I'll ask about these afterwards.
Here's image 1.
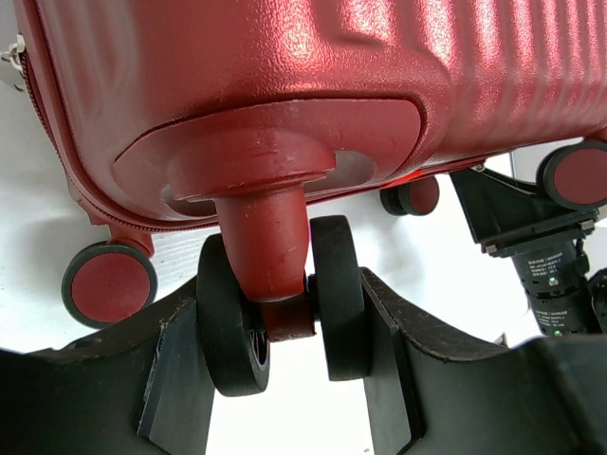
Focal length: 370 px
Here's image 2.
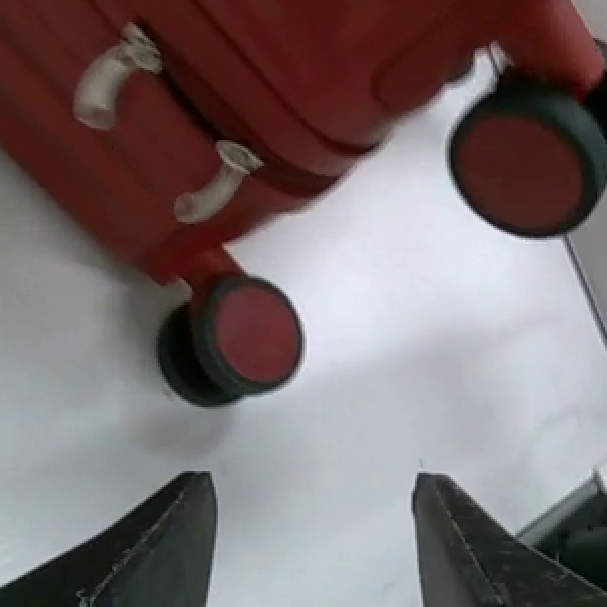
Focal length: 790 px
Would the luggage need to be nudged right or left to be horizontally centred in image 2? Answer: Right.
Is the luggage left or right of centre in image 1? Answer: Left.
